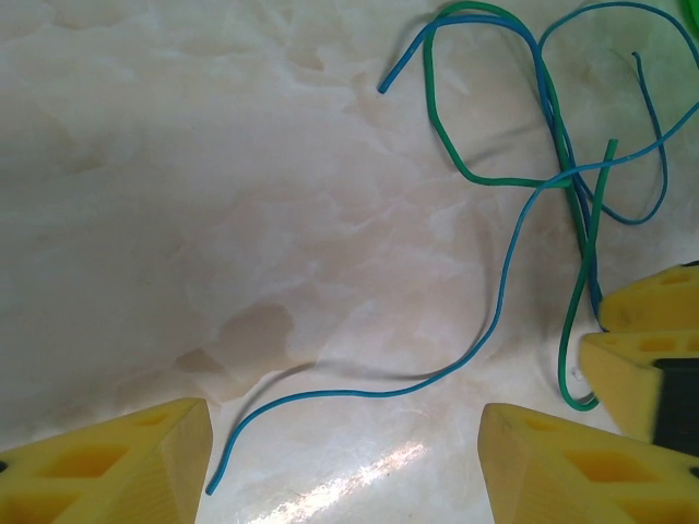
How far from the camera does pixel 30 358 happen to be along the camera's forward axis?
0.121 meters

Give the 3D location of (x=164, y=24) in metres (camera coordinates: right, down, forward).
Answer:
(-0.059, -0.080, 0.142)

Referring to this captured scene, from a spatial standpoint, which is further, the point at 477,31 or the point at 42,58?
the point at 477,31

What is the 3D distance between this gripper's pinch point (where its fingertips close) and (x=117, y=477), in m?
0.047

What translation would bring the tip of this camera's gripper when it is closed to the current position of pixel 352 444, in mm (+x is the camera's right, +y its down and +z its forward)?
(3, 31, 63)

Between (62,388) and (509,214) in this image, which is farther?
(509,214)

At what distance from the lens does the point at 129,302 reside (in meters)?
0.132

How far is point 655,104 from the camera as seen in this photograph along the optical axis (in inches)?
9.59

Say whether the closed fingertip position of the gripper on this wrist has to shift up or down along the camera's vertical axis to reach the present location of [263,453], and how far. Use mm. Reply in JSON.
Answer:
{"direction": "down", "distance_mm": 29}

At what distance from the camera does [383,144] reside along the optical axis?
0.171m

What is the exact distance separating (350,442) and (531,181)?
0.464 feet

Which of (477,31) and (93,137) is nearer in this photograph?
(93,137)

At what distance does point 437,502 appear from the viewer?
0.169 metres

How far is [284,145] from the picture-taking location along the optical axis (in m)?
0.155

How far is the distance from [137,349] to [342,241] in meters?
0.078

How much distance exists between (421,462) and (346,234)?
0.094m

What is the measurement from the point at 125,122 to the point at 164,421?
99mm

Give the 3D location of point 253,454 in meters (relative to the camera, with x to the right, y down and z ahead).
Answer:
(-0.030, 0.063, 0.143)

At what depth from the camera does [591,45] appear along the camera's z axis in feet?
0.739

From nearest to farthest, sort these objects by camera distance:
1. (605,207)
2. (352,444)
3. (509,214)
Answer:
(352,444) < (509,214) < (605,207)

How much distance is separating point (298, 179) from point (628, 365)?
0.125 meters

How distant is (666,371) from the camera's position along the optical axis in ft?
0.399

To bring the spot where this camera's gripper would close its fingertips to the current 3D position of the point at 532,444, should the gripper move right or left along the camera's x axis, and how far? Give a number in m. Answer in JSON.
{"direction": "right", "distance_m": 0.031}

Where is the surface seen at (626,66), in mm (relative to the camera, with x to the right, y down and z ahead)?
(158, -111, 236)

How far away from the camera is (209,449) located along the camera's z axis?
3.72 inches

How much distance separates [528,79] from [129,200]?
0.608ft

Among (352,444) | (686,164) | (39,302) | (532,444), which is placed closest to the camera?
(532,444)
